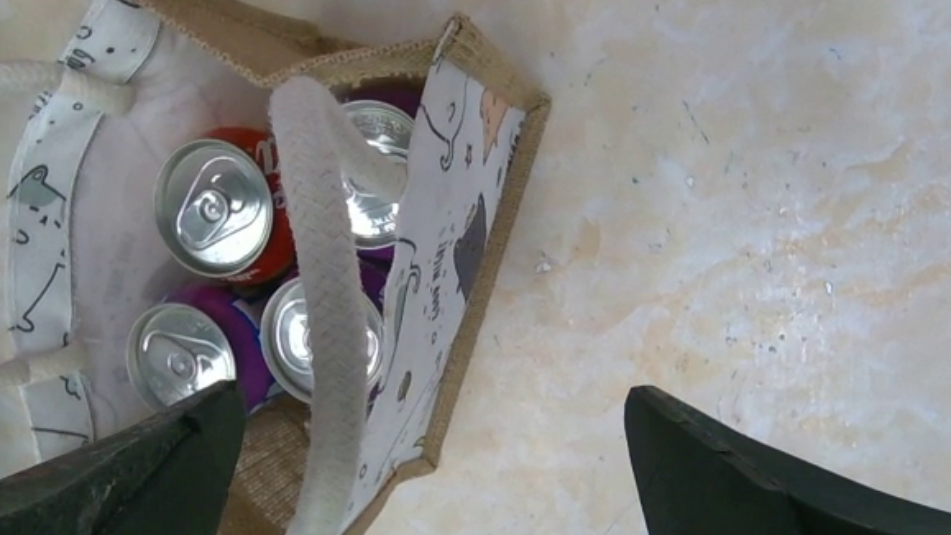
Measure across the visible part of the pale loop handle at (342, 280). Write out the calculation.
True size ≈ 8.1 cm
Endpoints: (336, 100), (351, 489)
Size in the image = sqrt((351 - 336)^2 + (489 - 100)^2) = 389 px
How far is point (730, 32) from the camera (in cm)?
30.2
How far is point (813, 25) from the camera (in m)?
0.29
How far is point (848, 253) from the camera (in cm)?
30.7
